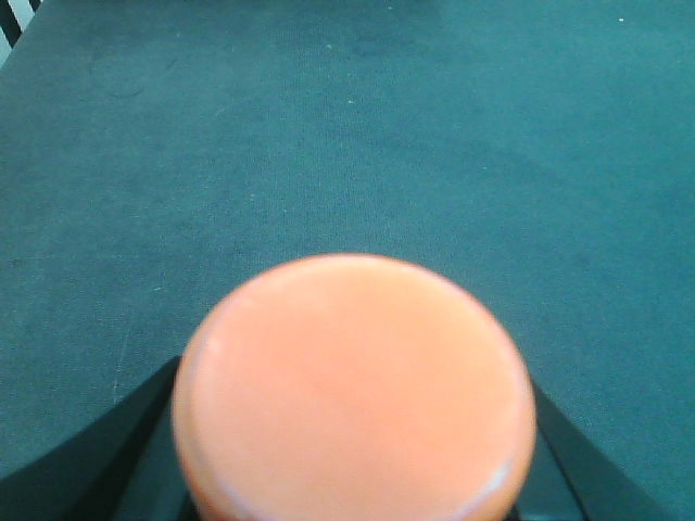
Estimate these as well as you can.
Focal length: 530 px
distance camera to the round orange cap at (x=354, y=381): 8 cm
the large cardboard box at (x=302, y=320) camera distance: Not in the image
